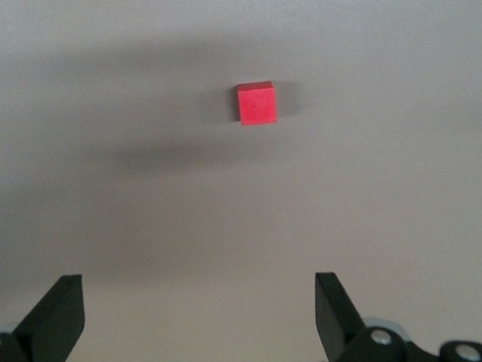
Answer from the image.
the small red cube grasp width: 3 cm
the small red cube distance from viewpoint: 39 cm
